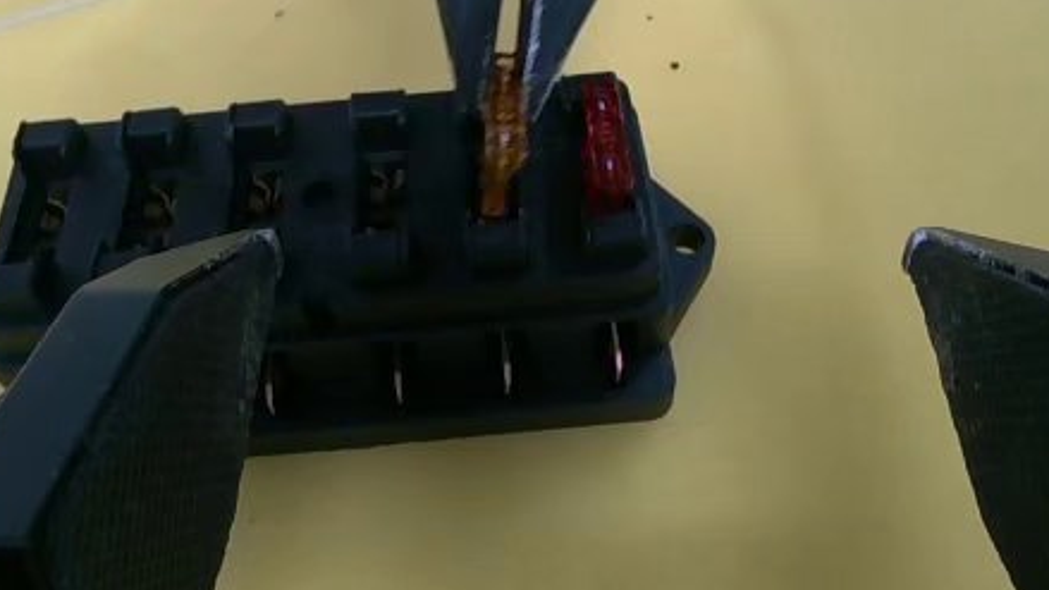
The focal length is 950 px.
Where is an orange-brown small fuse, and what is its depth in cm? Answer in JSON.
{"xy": [507, 142], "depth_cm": 11.5}
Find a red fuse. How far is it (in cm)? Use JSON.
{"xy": [608, 146], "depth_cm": 12.1}
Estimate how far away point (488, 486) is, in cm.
12.8
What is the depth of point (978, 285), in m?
0.087
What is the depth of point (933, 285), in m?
0.095
